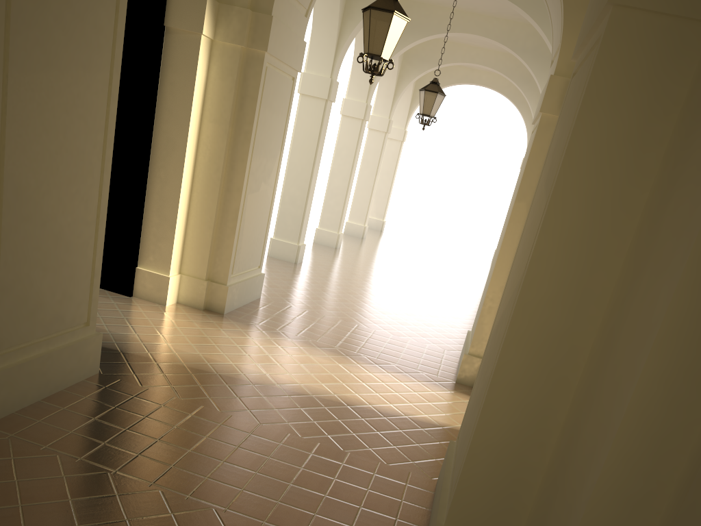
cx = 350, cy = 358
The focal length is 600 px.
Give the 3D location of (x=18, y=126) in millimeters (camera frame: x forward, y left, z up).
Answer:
(4206, 2332, 1629)

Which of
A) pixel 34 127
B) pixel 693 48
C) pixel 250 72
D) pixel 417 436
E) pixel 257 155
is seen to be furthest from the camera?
pixel 257 155

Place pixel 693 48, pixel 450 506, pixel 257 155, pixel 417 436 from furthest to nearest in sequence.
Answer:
pixel 257 155 > pixel 417 436 > pixel 450 506 > pixel 693 48

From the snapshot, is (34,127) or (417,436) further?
(417,436)

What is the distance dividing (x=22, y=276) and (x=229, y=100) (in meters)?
4.40

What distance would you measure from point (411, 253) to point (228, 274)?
1225 cm

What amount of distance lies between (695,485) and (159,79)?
7.80 metres

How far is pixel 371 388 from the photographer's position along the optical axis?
734 cm

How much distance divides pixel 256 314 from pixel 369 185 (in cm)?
1263

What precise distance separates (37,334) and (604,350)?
4.39 meters

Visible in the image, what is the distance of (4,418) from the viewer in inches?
190

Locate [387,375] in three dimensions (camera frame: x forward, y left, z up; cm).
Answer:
(793, -48, -22)

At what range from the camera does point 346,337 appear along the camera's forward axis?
916cm

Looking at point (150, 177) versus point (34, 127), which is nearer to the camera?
point (34, 127)

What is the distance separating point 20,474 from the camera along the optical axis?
4195mm

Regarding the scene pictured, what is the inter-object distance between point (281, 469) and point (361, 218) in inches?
664

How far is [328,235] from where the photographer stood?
17362mm

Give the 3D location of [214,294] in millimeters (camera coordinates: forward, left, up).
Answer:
(8784, 1991, 935)

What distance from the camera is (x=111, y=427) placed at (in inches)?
200

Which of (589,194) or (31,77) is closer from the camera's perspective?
(589,194)

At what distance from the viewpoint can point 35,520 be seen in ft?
12.4

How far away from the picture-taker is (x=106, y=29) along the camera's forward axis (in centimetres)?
479

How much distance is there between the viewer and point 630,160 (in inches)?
126
